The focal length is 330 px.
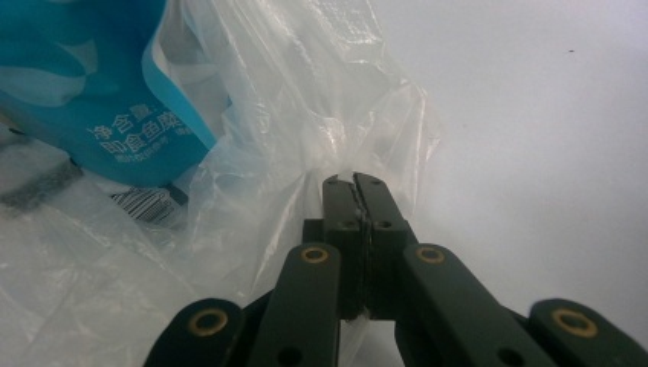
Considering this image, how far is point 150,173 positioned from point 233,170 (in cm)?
3.2

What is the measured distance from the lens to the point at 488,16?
6.94 inches

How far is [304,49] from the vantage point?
0.143 meters

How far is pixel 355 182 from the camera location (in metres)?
0.097

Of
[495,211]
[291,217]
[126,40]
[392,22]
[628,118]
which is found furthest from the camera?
[392,22]

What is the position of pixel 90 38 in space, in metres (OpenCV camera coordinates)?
(-0.049, -0.030, 0.069)

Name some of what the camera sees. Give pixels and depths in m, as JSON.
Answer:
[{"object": "pouch", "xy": [98, 92], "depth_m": 0.082}]

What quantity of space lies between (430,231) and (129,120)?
9.9 cm

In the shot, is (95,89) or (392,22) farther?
(392,22)

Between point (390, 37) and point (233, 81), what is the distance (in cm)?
8.7

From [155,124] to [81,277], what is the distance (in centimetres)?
5.2

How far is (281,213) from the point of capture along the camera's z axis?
9.6 centimetres

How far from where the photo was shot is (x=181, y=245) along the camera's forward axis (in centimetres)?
9.2

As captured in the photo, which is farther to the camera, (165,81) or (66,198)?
(66,198)

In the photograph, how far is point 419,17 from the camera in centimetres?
17.4

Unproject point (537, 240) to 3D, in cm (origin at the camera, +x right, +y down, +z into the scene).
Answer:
(7.2, 1.9, 11.0)

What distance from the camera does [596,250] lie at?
10.9 cm

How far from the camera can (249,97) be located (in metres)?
0.119
